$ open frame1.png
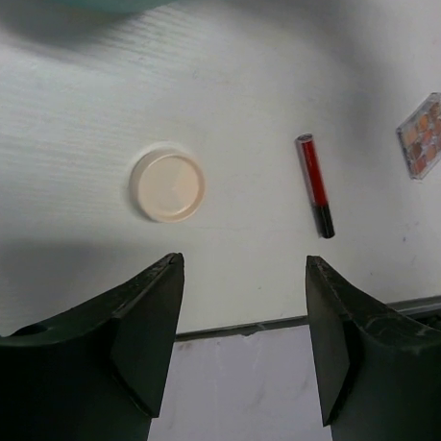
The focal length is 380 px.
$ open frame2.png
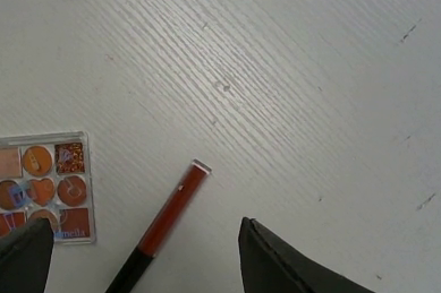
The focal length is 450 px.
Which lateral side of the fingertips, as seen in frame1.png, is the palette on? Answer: right
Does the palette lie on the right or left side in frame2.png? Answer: left
